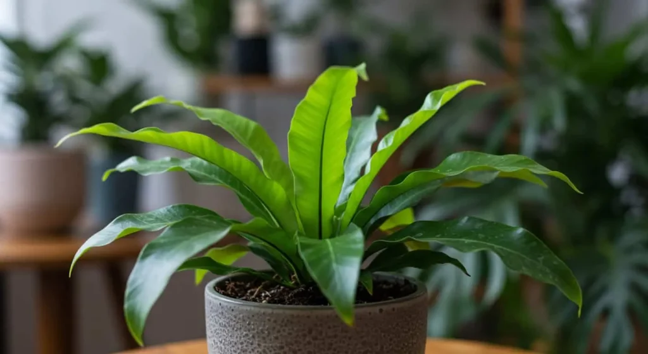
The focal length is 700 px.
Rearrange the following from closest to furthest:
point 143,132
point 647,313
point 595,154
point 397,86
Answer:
point 143,132 < point 647,313 < point 595,154 < point 397,86

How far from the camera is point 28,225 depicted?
1.37 metres

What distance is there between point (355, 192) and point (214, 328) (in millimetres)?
159

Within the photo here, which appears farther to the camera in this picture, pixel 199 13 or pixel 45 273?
pixel 199 13

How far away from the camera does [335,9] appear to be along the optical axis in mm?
1940

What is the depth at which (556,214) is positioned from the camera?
136cm

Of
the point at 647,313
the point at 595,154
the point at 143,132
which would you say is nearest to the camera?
the point at 143,132

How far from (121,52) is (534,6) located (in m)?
1.29

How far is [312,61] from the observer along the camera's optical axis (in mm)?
1893

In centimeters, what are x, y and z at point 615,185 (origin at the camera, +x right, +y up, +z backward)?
(60, -2, -143)

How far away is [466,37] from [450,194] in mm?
1077

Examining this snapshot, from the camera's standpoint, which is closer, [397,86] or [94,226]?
[94,226]

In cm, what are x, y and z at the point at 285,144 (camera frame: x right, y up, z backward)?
(-11, 9, -205)

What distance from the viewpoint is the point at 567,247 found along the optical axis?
1.36 metres

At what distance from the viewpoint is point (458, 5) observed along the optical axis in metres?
2.28

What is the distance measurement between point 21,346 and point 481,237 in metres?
1.68

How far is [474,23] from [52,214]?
151 cm

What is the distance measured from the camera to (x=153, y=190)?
1993 millimetres

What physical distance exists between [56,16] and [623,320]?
5.26 ft

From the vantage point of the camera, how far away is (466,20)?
7.52 feet

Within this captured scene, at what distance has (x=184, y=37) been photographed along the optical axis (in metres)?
1.88

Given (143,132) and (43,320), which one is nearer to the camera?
(143,132)

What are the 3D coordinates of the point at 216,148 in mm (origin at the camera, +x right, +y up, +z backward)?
(-87, 23, -564)
